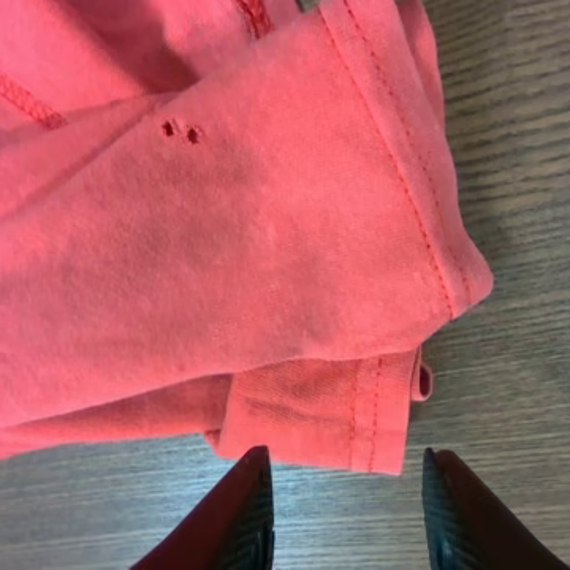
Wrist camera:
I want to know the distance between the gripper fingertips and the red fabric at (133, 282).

~3.0 in

